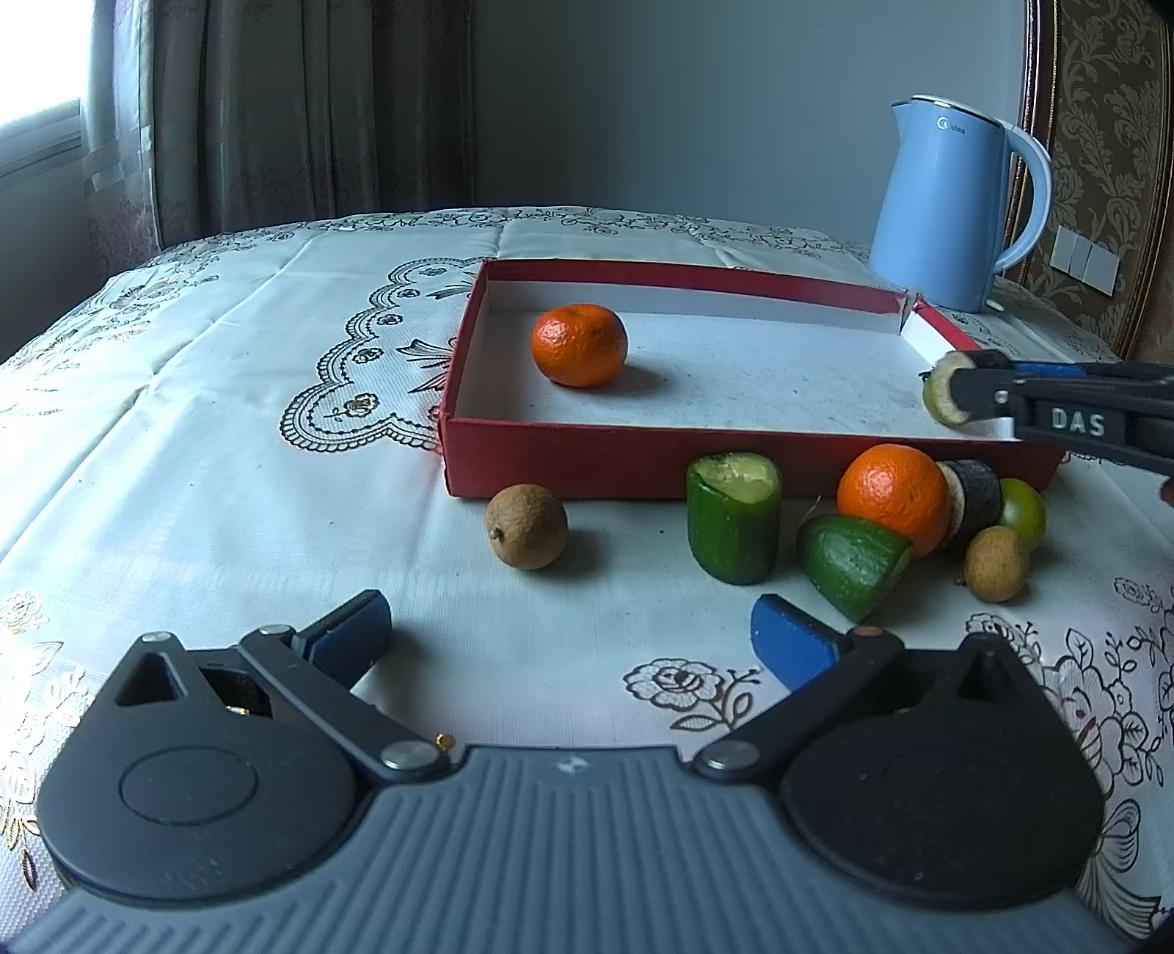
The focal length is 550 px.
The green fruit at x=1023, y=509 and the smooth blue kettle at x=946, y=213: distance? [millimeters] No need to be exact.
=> 429 mm
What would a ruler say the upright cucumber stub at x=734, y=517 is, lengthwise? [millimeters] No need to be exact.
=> 43 mm
